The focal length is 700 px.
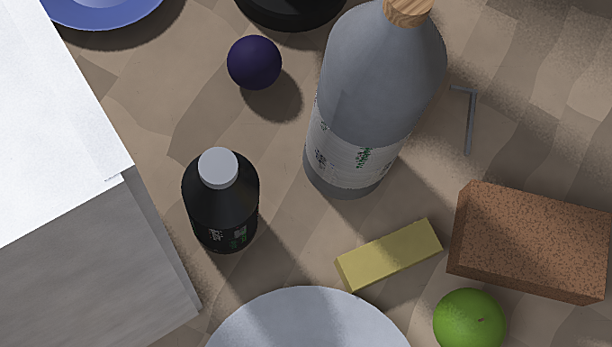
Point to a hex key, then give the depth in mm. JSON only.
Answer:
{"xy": [470, 115], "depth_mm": 743}

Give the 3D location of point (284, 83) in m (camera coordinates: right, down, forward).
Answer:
(-0.023, -0.096, 0.745)

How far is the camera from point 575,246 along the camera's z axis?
2.181ft

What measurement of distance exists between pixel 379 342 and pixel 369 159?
183 millimetres

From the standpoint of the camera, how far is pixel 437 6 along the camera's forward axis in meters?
0.79

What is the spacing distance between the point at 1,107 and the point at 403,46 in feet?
0.87

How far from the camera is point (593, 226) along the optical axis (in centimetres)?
67.2

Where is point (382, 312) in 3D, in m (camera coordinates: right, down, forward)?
(0.073, 0.134, 0.678)

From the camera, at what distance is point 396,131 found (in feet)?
1.75

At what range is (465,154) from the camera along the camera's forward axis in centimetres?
73.0

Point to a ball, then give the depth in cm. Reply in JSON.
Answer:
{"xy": [254, 62], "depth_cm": 69.0}

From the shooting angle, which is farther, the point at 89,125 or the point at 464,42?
the point at 464,42

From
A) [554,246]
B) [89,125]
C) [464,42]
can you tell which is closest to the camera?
[89,125]

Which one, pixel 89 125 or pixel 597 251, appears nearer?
pixel 89 125

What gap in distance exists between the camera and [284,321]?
2.159 feet

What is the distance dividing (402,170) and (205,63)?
237 mm

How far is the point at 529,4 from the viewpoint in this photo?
799 mm

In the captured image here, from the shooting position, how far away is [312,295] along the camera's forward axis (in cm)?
66.0

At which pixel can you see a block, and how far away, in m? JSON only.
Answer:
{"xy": [388, 256], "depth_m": 0.667}

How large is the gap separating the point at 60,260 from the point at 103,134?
6.7 centimetres

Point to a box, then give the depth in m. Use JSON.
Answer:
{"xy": [530, 243], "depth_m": 0.662}
